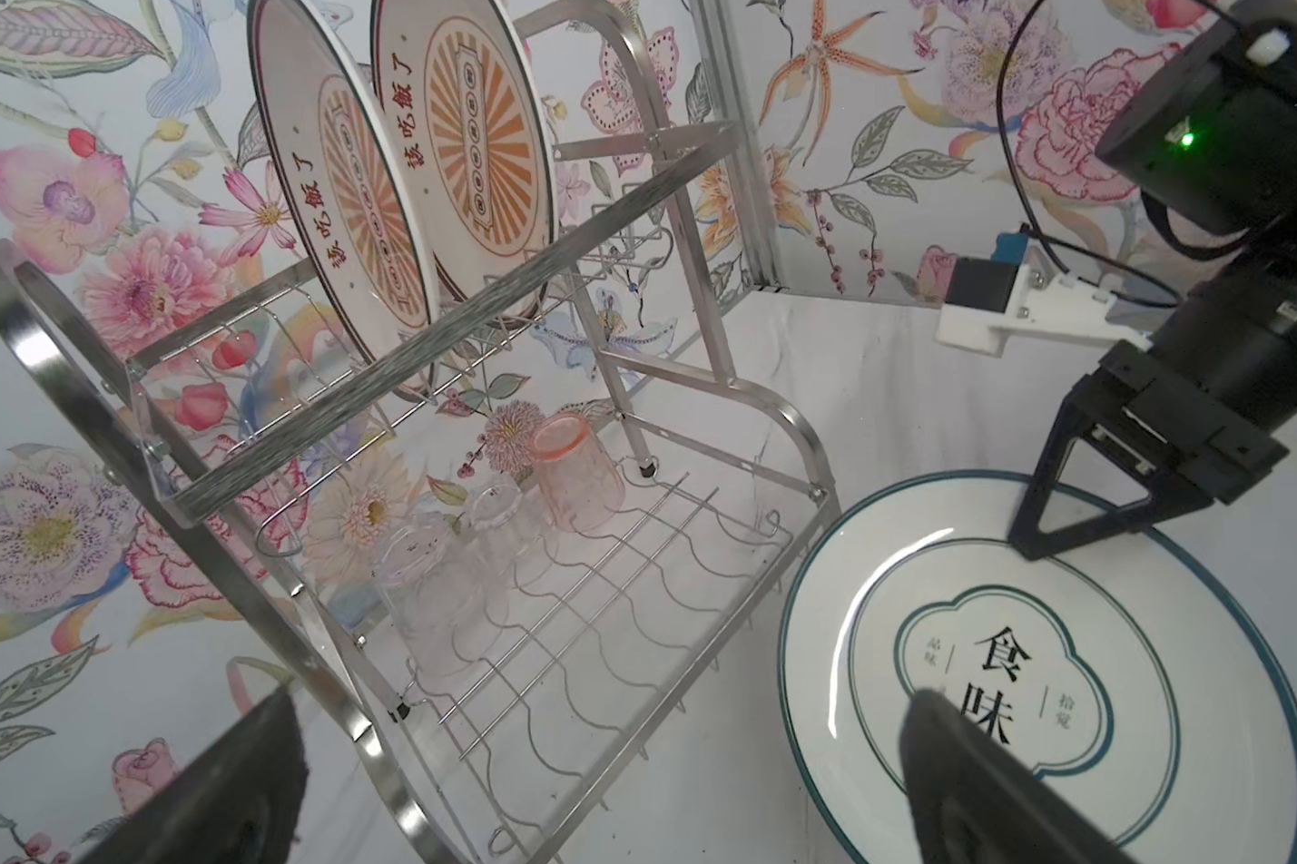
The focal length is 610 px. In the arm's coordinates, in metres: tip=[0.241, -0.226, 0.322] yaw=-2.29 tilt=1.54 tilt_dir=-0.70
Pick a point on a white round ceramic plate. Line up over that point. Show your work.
White round ceramic plate: pixel (1098, 654)
Going straight down, the gripper lands: below the image
Offset right in the image: about 0.177 m
Offset up in the image: about 0.141 m
Image right, in the arm's axes = (cos(yaw), sin(yaw)) = (cos(-2.29), sin(-2.29)) = (-0.659, -0.752)
Image up, in the arm's axes = (-sin(yaw), cos(yaw)) = (0.752, -0.659)
Move = offset right * image right + offset up * image up = 0.177 * (-0.659, -0.752) + 0.141 * (0.752, -0.659) = (-0.011, -0.226) m
New position = tip + move = (0.241, -0.226) + (-0.011, -0.226) = (0.230, -0.452) m
Distance to move = sqrt((-0.011)^2 + (-0.226)^2) = 0.226 m
Already lined up (within 0.02 m)? 0.226 >= 0.02, so no
